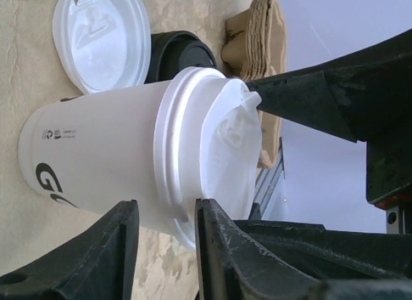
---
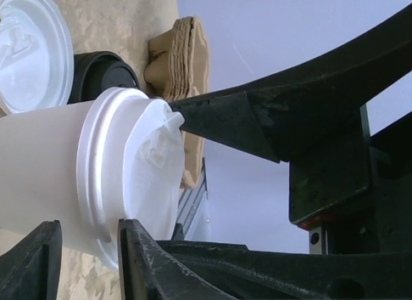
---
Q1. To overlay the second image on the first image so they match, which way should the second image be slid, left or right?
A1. right

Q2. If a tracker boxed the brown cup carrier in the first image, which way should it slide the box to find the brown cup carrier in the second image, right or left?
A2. left

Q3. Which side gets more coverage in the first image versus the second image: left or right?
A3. left

